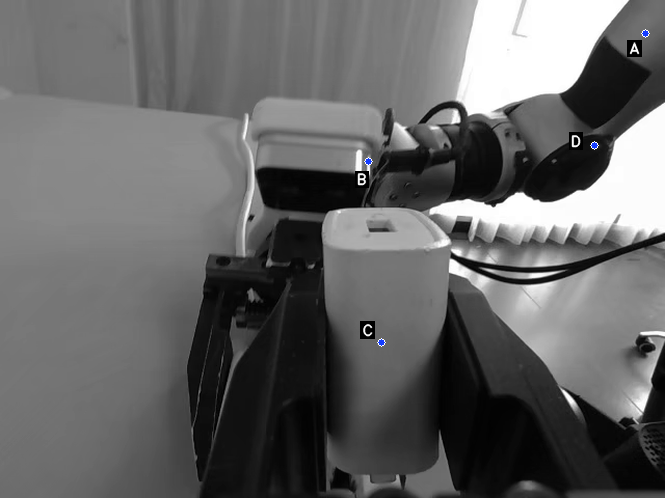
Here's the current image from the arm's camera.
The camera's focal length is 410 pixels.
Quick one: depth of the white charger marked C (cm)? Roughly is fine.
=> 7
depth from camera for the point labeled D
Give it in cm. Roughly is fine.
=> 27
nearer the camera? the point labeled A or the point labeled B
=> point labeled B
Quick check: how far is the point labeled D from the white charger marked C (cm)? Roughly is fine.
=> 27
